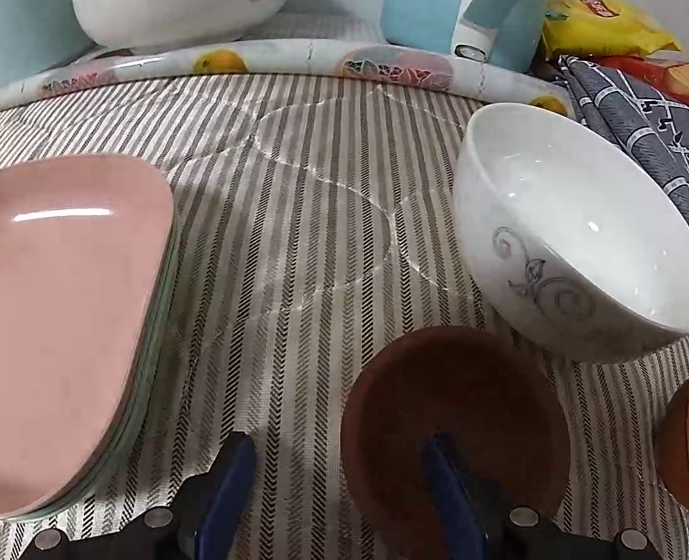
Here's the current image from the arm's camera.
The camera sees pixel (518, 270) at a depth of 11.1 centimeters.
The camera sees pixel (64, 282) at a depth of 13.0 centimeters.
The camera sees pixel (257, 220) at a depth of 17.4 centimeters.
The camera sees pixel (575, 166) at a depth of 16.9 centimeters.
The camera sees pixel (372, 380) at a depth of 10.5 centimeters.
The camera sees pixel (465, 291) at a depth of 16.5 centimeters.
